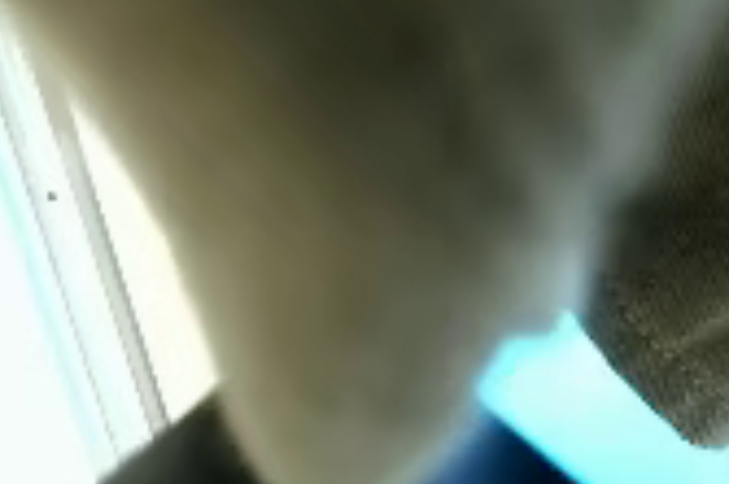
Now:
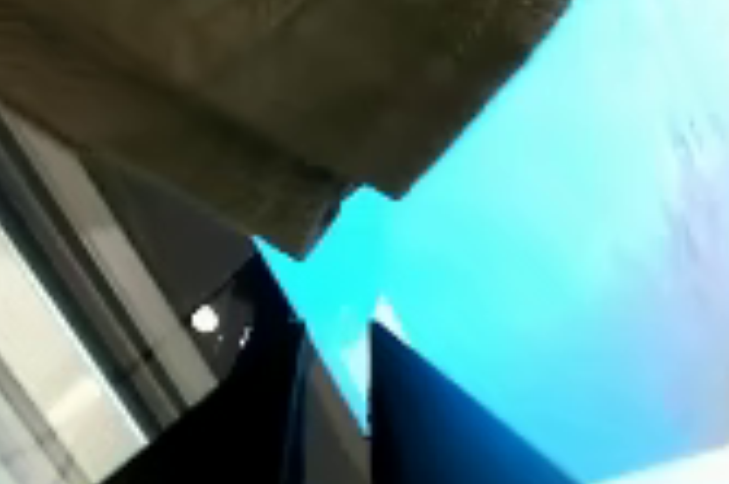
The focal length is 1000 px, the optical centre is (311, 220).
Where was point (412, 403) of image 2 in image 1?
on the gripper
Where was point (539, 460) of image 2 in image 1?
on the gripper
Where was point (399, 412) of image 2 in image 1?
on the gripper
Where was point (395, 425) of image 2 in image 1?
on the gripper
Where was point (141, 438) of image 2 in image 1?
[209, 368]
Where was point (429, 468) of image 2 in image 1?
on the gripper
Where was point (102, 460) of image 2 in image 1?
[163, 386]
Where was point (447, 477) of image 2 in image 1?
on the gripper
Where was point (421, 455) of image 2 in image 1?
on the gripper
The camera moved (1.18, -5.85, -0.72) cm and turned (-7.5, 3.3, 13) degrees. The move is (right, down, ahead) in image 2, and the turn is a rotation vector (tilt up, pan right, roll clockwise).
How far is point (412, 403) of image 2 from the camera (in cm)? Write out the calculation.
In image 1: it moves with the camera, so can't triangulate
Depth by eye ≈ 17.4 cm
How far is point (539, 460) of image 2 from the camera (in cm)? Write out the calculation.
In image 1: it moves with the camera, so can't triangulate
Depth by eye ≈ 15.0 cm
